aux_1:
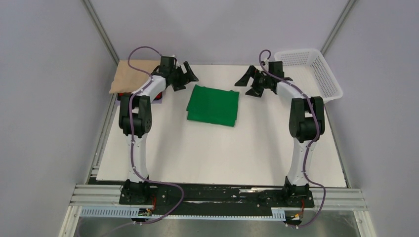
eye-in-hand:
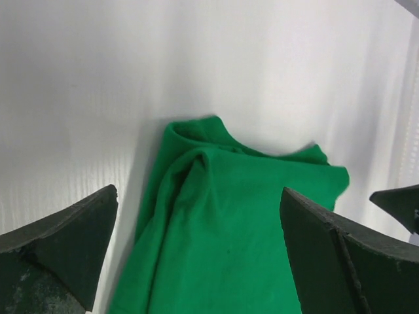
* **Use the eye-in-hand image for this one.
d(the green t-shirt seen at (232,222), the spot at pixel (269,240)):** 6.1 cm
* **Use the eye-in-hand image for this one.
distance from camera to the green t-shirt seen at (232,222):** 24.0 cm
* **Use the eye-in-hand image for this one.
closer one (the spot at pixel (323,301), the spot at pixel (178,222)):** The spot at pixel (323,301)
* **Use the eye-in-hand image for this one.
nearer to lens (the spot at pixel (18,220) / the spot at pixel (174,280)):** The spot at pixel (18,220)
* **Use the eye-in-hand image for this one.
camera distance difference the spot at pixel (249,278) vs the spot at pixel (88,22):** 11.1 cm
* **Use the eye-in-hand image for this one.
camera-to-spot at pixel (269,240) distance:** 27.8 cm
